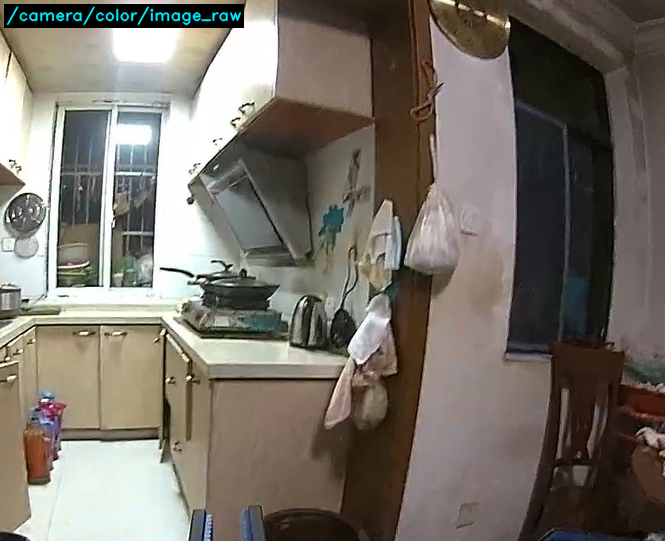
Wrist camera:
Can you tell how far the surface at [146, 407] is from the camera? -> 8.9 feet.
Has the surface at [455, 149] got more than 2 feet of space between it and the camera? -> Yep.
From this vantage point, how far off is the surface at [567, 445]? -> 5.6 feet.
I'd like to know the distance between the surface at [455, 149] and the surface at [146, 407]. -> 7.5 feet.
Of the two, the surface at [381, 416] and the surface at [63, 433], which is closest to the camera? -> The surface at [381, 416].
